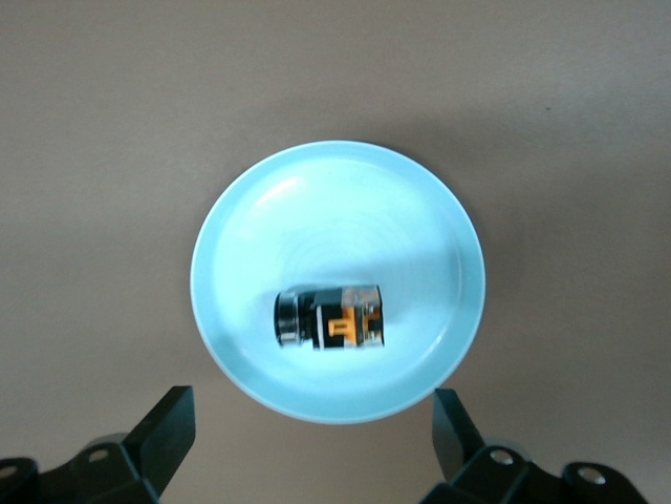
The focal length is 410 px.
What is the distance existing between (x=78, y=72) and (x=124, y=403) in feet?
0.746

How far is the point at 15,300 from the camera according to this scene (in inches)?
11.06

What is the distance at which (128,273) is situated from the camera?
0.276 metres

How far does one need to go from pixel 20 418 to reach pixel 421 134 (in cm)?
35.4

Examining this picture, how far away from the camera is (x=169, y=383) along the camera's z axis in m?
0.295

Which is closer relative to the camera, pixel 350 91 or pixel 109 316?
pixel 350 91

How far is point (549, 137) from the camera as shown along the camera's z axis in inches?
9.92

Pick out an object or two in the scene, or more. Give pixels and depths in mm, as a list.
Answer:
- tiny black boxy orange switch (329, 318): 240 mm
- small round light-blue plate (346, 201): 257 mm

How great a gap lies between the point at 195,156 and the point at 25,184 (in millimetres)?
114

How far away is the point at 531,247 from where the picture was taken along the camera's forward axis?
26.8cm

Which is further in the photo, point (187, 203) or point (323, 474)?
point (323, 474)

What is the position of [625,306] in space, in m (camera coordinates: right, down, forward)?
(0.197, 0.034, 0.277)

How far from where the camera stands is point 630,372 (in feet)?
0.944

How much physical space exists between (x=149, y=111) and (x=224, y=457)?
0.825 ft

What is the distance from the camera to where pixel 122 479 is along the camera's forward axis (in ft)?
0.303

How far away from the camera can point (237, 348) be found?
27.7cm

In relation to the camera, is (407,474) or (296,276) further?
(407,474)

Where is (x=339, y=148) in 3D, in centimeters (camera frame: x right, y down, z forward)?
(0.0, -6.4, 24.0)
